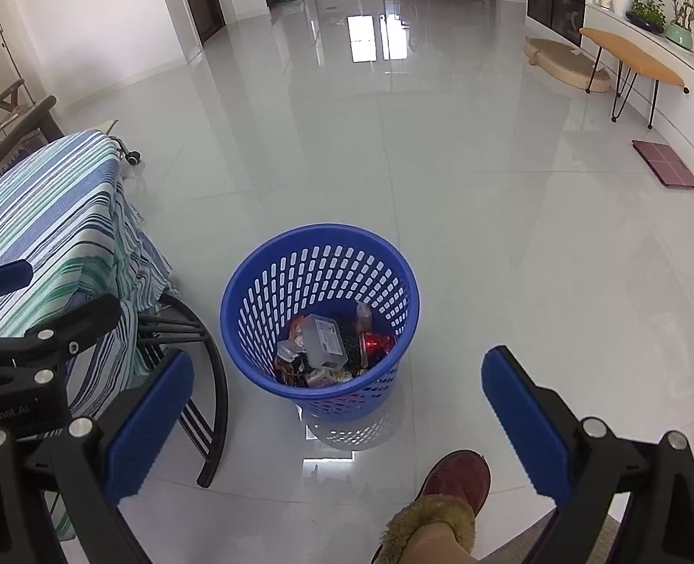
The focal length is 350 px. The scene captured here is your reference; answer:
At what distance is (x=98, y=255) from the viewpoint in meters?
0.27

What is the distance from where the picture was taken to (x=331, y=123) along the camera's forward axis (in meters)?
1.19

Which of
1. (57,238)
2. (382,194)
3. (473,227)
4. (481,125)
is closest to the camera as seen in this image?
(57,238)

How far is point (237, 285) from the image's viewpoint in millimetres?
465

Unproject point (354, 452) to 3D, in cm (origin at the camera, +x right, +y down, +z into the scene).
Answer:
(1.4, 29.2, 54.9)

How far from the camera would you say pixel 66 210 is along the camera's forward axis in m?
0.28

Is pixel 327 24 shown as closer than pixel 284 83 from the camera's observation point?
No

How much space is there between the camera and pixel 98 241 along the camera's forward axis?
0.887 feet

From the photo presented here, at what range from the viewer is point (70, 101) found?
6.695ft

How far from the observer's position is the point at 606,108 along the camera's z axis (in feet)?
3.65

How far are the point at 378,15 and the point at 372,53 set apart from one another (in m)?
1.08

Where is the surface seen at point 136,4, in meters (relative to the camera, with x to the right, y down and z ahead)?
(-1.492, -1.950, 1.545)

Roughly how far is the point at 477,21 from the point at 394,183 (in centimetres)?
214.1

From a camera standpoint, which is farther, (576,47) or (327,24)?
(327,24)

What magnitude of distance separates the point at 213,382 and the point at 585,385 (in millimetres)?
735

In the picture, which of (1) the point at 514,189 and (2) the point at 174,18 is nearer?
(1) the point at 514,189

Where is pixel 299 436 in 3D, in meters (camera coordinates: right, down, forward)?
(-0.081, 0.274, 0.573)

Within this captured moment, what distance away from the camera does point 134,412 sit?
0.229 feet

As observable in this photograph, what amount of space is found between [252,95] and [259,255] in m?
1.32

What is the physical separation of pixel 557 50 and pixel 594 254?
1.49m

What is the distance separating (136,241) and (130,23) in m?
2.51

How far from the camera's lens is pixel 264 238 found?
2.873ft

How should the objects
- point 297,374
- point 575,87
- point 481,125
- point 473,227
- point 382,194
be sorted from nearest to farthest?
point 297,374 → point 473,227 → point 382,194 → point 481,125 → point 575,87
